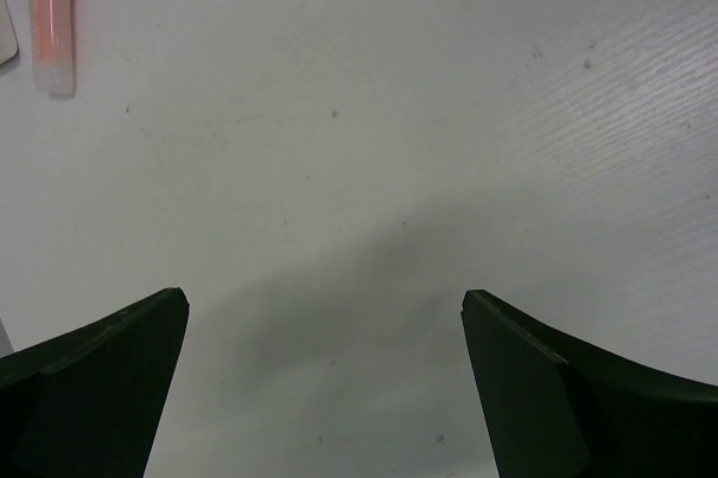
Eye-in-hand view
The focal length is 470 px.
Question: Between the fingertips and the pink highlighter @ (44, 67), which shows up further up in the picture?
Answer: The pink highlighter @ (44, 67).

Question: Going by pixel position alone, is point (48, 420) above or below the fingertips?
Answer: Below.

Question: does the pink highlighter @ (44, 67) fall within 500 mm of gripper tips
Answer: Yes.

